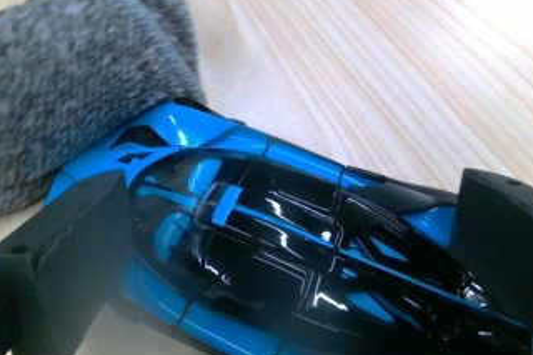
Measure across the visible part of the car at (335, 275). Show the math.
Actual span ~ 12.7 cm
Opposite edges: (56, 177), (531, 344)
Apparent span = sqrt((531 - 56)**2 + (344 - 177)**2) = 504 px
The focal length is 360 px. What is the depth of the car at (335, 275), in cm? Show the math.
Depth = focal length * actual span / apparent span = 360 * 12.7 / 504 = 9.1 cm
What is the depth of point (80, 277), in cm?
6.8
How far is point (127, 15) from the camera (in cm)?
10.9
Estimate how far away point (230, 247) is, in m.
0.09
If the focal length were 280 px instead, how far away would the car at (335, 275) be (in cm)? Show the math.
Depth = focal length * actual span / apparent span = 280 * 12.7 / 504 = 7.1 cm
